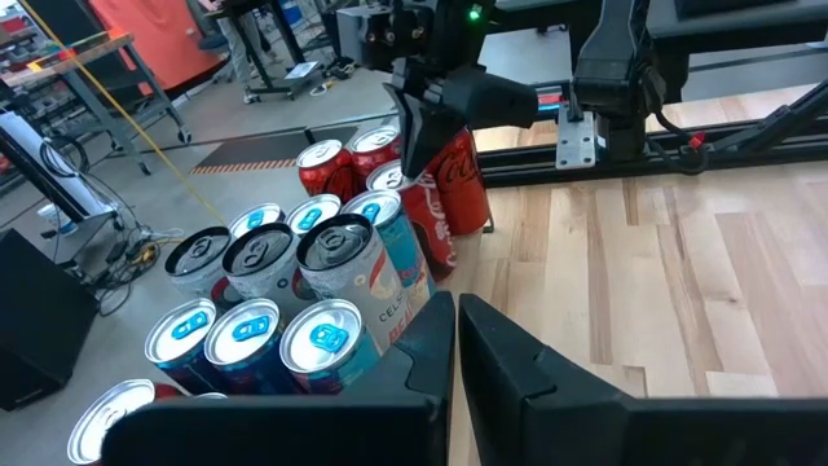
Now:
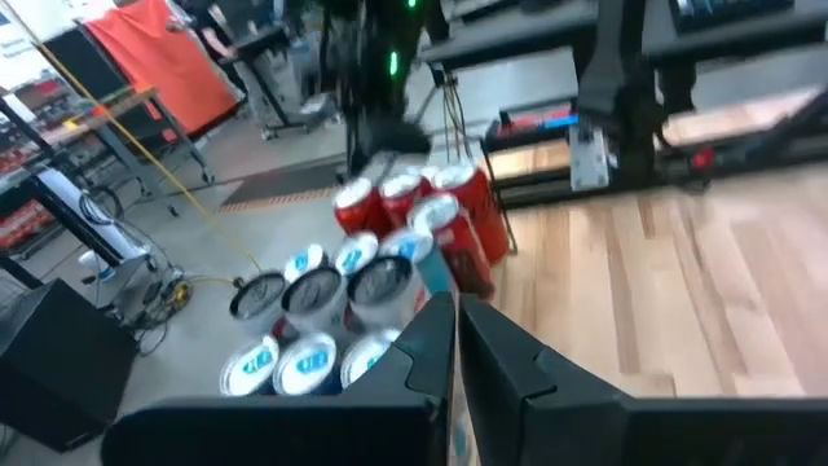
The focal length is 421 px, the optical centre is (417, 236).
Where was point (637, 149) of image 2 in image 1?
[627, 132]
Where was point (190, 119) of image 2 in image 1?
[169, 74]
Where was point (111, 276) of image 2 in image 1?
[73, 231]
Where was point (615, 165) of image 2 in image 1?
[603, 146]
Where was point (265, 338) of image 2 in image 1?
[202, 300]
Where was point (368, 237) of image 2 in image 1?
[329, 197]
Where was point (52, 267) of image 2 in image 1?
[11, 218]
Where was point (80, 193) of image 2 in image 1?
[42, 141]
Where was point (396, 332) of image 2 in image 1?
[349, 302]
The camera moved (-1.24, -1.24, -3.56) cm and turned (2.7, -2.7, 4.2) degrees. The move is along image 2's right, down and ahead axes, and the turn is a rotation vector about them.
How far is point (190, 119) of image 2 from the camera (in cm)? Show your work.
Match in image 1: (169, 74)
Lens distortion: small
Corrected for the turn = (169, 74) rotated by (-2.7, 2.7, -4.2) degrees = (189, 117)
Disparity in y = 117 - 119 = -2 px, too small to triangulate
Estimated depth ≈ 460.6 cm
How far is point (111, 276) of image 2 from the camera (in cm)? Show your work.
Match in image 1: (73, 231)
Lens distortion: small
Corrected for the turn = (73, 231) rotated by (-2.7, 2.7, -4.2) degrees = (106, 274)
Disparity in x = 106 - 111 = -5 px, too small to triangulate
Estimated depth ≈ 299.6 cm
